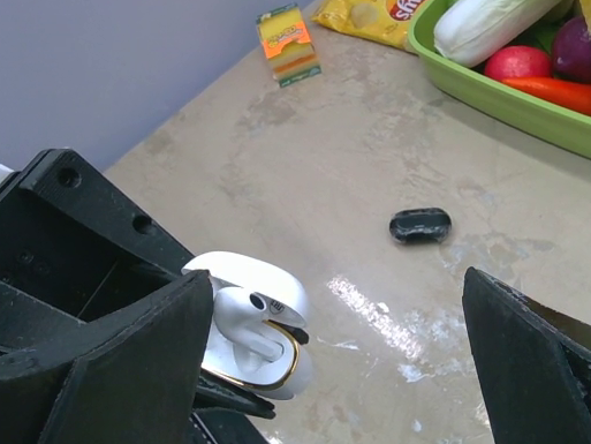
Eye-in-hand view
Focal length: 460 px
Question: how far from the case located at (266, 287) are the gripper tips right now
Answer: I estimate 24 millimeters.

